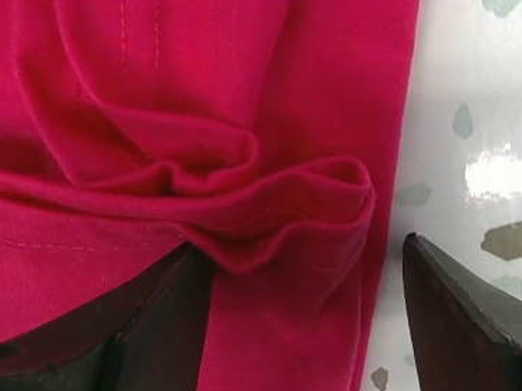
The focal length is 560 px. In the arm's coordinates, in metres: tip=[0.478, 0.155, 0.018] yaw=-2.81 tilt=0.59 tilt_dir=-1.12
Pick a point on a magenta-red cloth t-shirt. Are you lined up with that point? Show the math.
Magenta-red cloth t-shirt: pixel (59, 17)
Where the gripper would land: (306, 249)
Gap right in the image ~ -0.052 m
Gap up in the image ~ 0.060 m
Image right, in the arm's axes = (cos(yaw), sin(yaw)) = (cos(-2.81), sin(-2.81)) = (-0.946, -0.326)
Image up, in the arm's axes = (-sin(yaw), cos(yaw)) = (0.326, -0.946)
Move = gap right * image right + gap up * image up = -0.052 * (-0.946, -0.326) + 0.060 * (0.326, -0.946) = (0.069, -0.040) m
New position = tip + move = (0.478, 0.155) + (0.069, -0.040) = (0.547, 0.115) m
Length of the move = sqrt(0.069**2 + (-0.040)**2) = 0.080 m
Lined up (within 0.02 m)? 0.080 >= 0.02, so no
